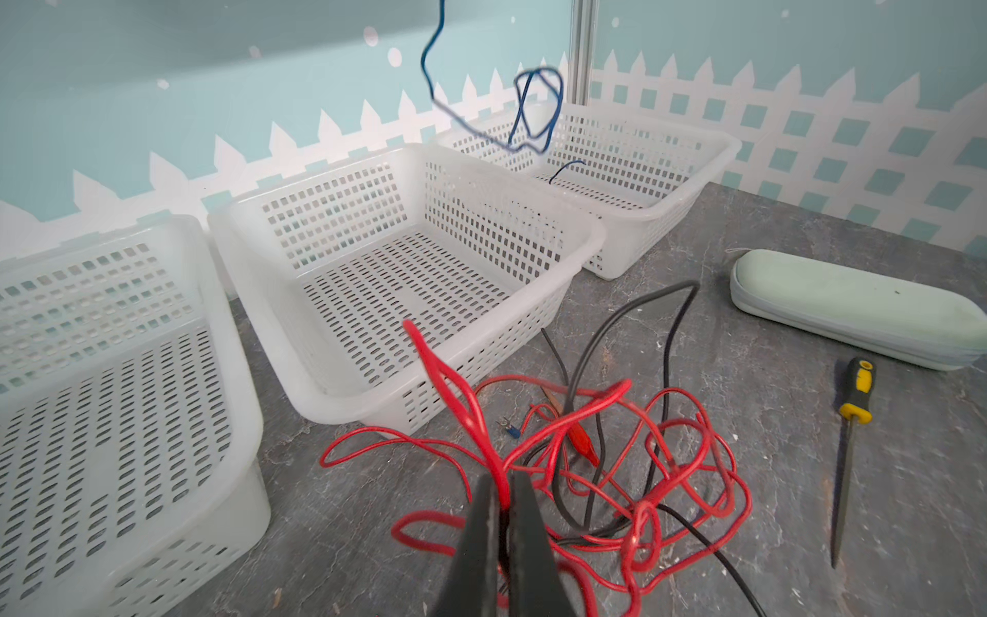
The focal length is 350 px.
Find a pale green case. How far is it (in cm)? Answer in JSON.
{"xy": [906, 320], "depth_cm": 29.1}
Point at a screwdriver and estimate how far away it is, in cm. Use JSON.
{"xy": [858, 382], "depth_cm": 28.0}
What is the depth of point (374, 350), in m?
0.344
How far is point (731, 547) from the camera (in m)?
0.217
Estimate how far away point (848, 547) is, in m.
0.214
